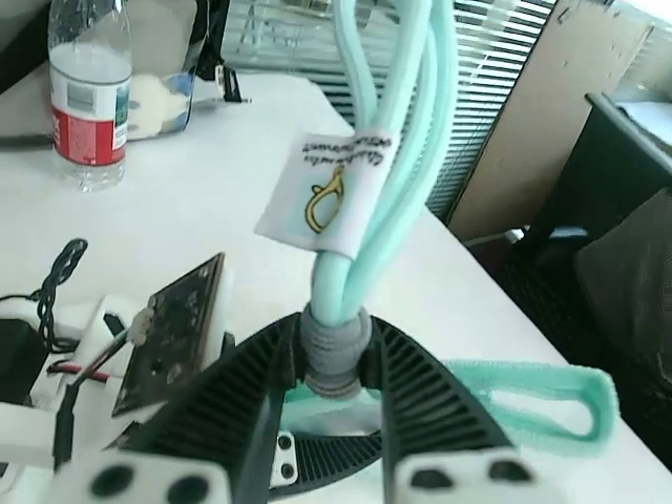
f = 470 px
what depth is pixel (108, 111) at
From the lens, pixel (108, 111) is about 418 mm away.
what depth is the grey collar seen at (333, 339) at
From the lens, the grey collar seen at (333, 339) is about 116 mm away.
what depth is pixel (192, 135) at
From the lens, pixel (192, 135) is about 558 mm away.
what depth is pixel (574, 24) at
From the lens, pixel (574, 24) is about 1038 mm away.
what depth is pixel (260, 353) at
From the lens, pixel (260, 353) is about 113 mm away.
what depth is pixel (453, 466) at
From the lens, pixel (453, 466) is about 77 mm away.
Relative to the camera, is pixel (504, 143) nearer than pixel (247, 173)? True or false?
False.
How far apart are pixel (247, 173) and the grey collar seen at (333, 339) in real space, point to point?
The segment joining pixel (247, 173) and the grey collar seen at (333, 339) has a length of 460 mm.
